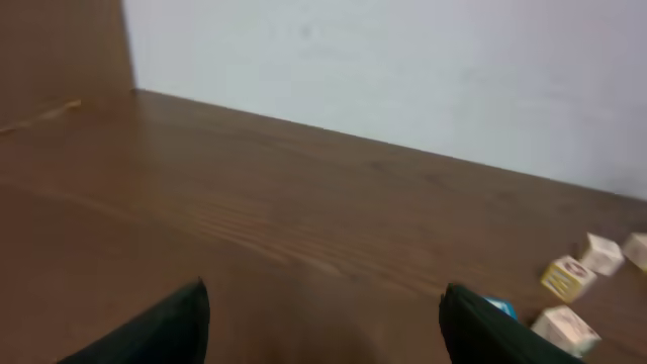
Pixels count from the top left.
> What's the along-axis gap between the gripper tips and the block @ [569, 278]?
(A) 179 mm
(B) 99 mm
(A)
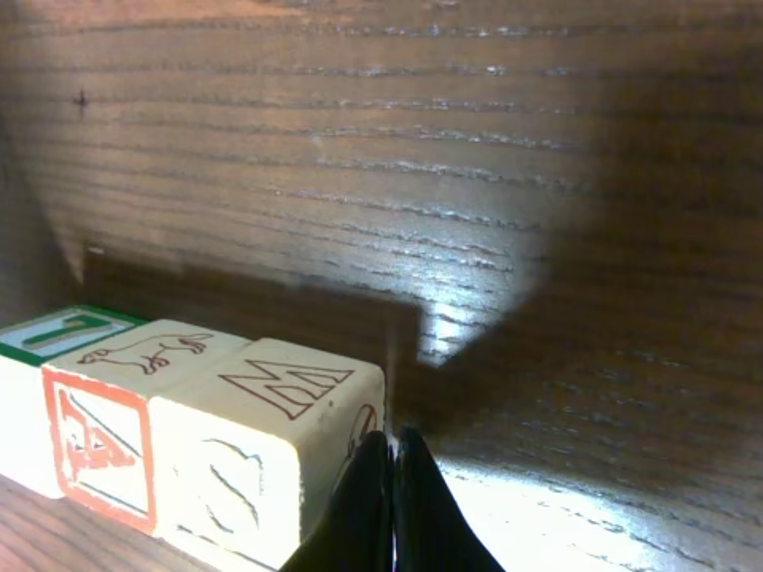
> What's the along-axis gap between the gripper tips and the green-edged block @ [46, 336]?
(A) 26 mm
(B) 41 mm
(A)
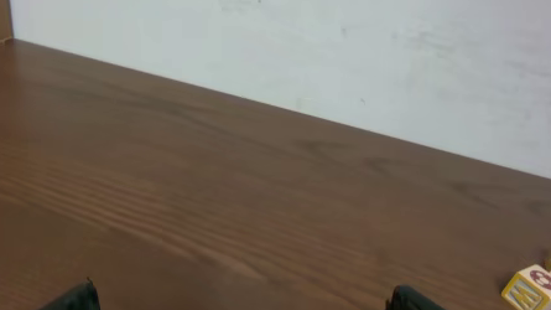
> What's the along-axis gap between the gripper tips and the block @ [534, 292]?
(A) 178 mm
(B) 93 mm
(A)
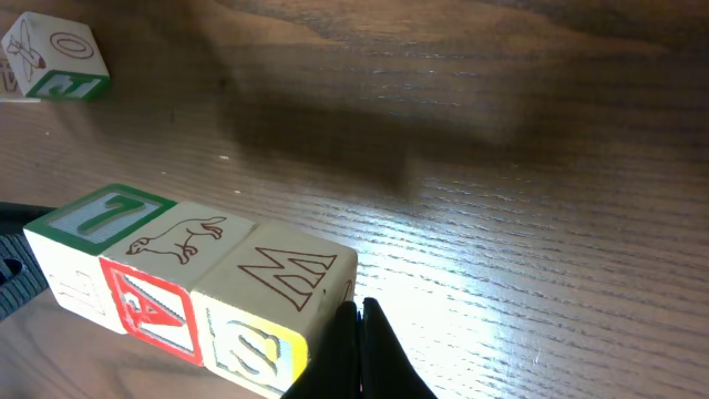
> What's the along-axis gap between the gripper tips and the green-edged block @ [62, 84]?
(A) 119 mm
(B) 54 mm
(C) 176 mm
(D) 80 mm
(A)
